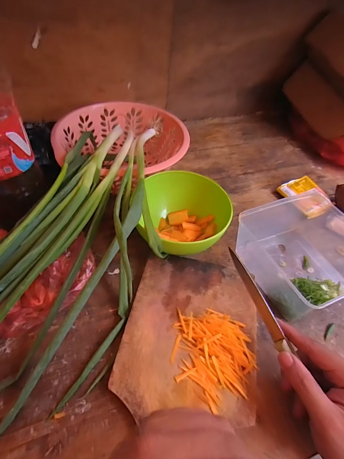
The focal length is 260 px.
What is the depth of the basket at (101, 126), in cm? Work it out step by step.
Edge pixels: (52, 128), (190, 143)
Physical size ~ 27.5 cm
Apparent size = sqrt((190 - 52)**2 + (143 - 128)**2) = 139 px
Distance from the camera = focal length * physical size / apparent size = 260 * 27.5 / 139 = 51.4 cm
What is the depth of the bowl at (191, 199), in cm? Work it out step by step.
Edge pixels: (149, 211), (233, 211)
Physical size ~ 14.0 cm
Apparent size = 233 - 149 = 84 px
Distance from the camera = focal length * physical size / apparent size = 260 * 14.0 / 84 = 43.3 cm
